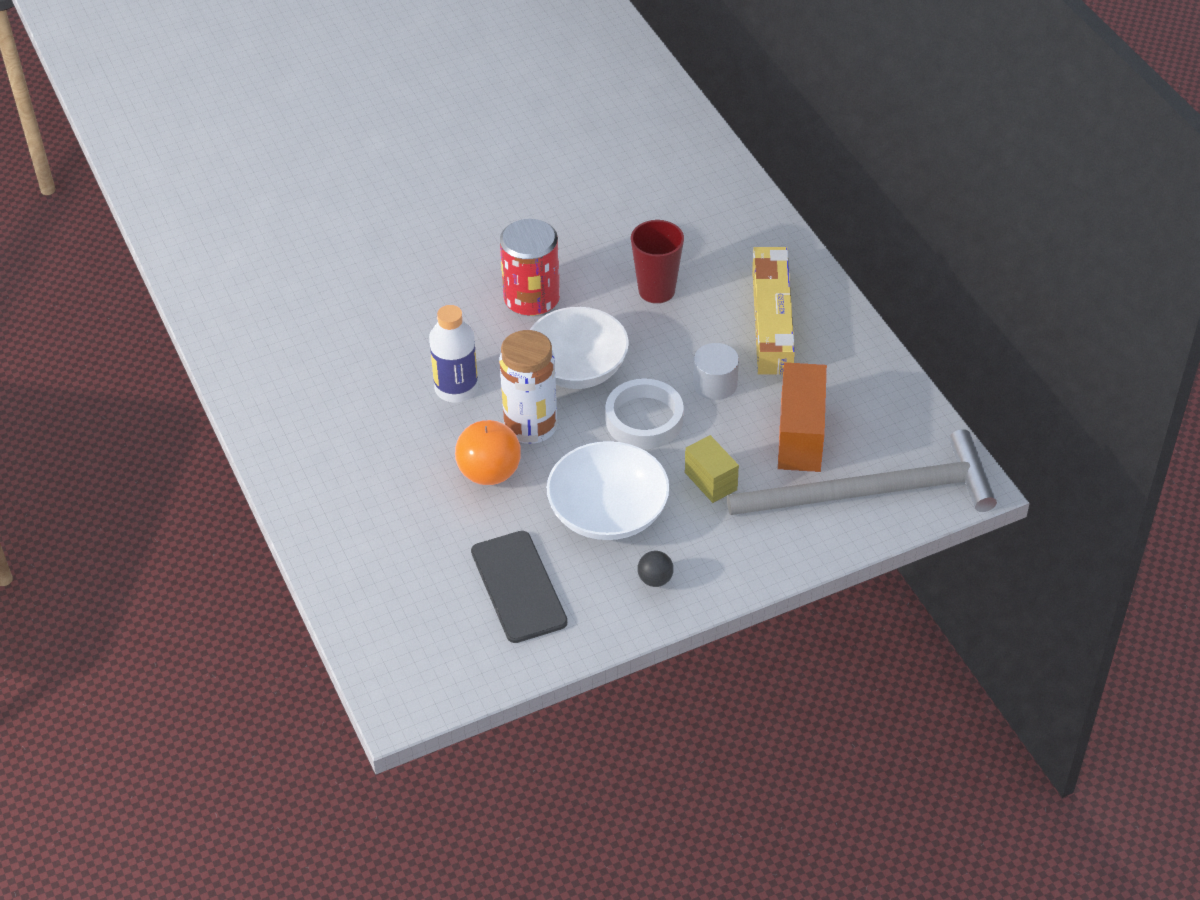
1. From where this photo was taken, how far away is the can near [530, 267], in meters? Answer in JSON.
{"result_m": 2.65}
2. Estimate how far from the lens the block near [711, 468] is. In meters, please. Answer in JSON.
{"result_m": 2.48}
3. What distance is the bowl near [607, 490] from the camera at, in meters? Answer in JSON.
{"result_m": 2.51}
4. So how far away from us is the surface at [157, 824] in this picture, in meters? Answer in JSON.
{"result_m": 3.11}
5. What is the true 3D distance from the block near [711, 468] to the can near [530, 267], in meters? Answer in JSON.
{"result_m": 0.37}
